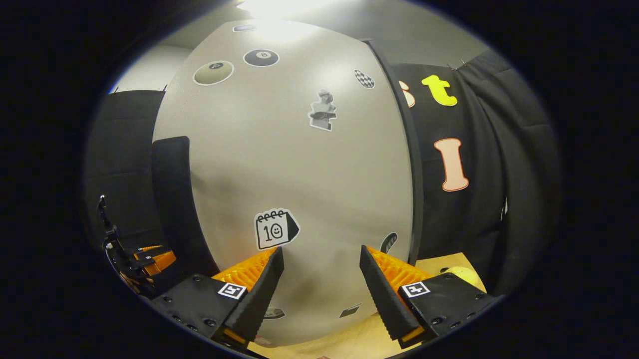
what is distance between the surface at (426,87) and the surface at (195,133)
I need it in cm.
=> Approx. 100.3 centimetres.
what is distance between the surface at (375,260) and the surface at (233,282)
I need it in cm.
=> Approx. 10.5 centimetres.
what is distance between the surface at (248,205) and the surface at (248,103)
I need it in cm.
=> Approx. 10.8 centimetres.
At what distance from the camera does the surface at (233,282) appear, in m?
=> Approx. 0.070 metres.
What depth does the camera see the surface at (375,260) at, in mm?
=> Approx. 109 millimetres.
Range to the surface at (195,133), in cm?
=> Approx. 10.0 centimetres.
